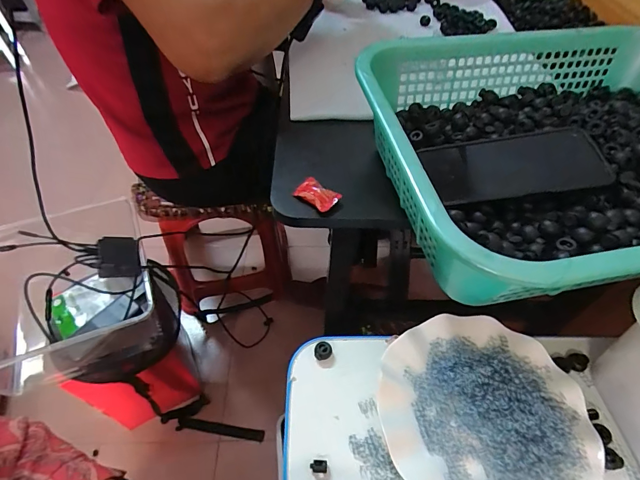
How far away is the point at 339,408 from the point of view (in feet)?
1.166

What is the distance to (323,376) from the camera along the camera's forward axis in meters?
0.376

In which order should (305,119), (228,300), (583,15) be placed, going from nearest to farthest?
(305,119) < (583,15) < (228,300)

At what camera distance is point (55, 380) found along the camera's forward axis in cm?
66.7

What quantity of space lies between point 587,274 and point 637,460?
22.7cm

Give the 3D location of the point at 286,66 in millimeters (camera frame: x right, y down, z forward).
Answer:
(-49, -250, 540)

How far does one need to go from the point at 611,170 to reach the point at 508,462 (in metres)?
0.267

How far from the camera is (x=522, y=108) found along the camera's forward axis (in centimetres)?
41.5

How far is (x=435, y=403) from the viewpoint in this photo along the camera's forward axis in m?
0.351

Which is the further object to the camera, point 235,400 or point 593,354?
point 235,400

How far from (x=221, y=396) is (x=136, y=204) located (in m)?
0.536

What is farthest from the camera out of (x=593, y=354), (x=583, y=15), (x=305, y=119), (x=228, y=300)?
(x=228, y=300)

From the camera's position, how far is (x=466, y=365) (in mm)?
361

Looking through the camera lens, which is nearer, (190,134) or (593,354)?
(593,354)

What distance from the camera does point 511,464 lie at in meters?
0.317

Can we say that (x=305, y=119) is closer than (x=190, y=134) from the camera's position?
Yes

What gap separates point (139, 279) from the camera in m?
0.783

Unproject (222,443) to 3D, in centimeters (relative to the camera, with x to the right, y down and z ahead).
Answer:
(-23.8, 49.6, 91.7)

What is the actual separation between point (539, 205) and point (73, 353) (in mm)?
756

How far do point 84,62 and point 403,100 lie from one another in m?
0.484

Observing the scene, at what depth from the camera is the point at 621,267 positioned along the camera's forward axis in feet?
0.743

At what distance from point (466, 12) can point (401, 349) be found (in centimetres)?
59.2

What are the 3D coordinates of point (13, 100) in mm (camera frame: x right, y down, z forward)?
(-1789, -814, 2191)
